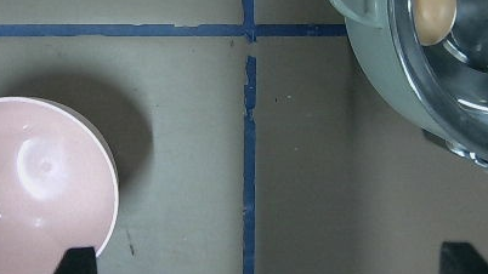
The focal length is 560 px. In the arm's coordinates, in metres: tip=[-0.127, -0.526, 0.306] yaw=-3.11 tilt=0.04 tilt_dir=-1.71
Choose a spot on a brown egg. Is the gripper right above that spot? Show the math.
Brown egg: at (433, 1)
Going straight down, the gripper lands at: (236, 97)
Gap right in the image ≈ 0.135 m
Gap up in the image ≈ 0.076 m
Image right, in the arm's axes = (cos(yaw), sin(yaw)) = (cos(-3.11), sin(-3.11)) = (-1.000, -0.032)
Image up, in the arm's axes = (-sin(yaw), cos(yaw)) = (0.032, -1.000)
Move = gap right · image right + gap up · image up = 0.135 · (-1.000, -0.032) + 0.076 · (0.032, -1.000) = (-0.133, -0.080) m
Target = tip + move = (-0.127, -0.526) + (-0.133, -0.080) = (-0.260, -0.606) m
Distance to move = √((-0.133)² + (-0.080)²) = 0.155 m
Lined up (within 0.02 m)? 0.155 ≥ 0.02, so no
